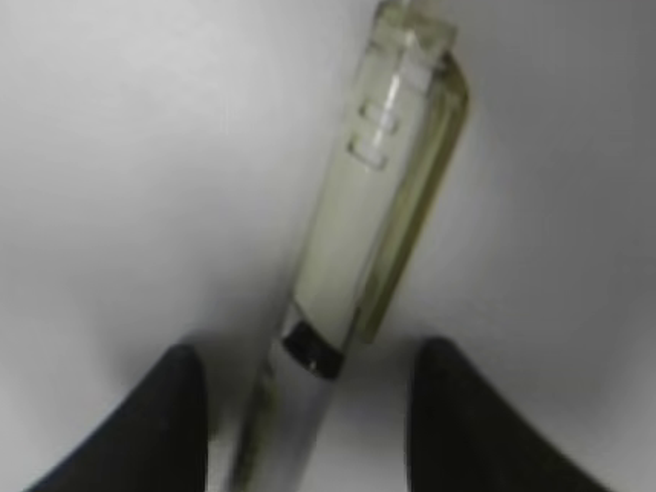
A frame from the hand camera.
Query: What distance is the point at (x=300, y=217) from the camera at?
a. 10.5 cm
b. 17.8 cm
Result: a
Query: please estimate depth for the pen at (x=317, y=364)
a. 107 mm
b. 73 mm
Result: a
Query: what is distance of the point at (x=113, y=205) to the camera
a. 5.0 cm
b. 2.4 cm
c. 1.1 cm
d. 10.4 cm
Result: d
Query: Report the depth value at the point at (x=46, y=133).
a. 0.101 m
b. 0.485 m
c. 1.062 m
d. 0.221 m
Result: a
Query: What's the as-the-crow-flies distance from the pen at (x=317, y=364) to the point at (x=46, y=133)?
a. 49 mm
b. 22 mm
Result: a
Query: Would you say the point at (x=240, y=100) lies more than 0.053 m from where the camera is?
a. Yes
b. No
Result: a
